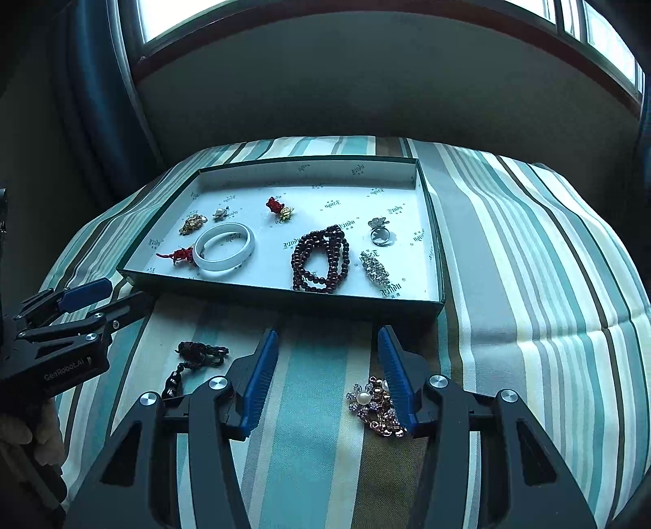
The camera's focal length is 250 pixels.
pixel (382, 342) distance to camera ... 0.114 meters
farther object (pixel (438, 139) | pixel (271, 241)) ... pixel (438, 139)
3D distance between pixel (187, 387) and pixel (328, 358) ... 0.117 meters
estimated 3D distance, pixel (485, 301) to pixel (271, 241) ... 0.214 meters
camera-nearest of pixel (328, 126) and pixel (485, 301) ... pixel (485, 301)
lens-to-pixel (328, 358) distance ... 0.171 meters
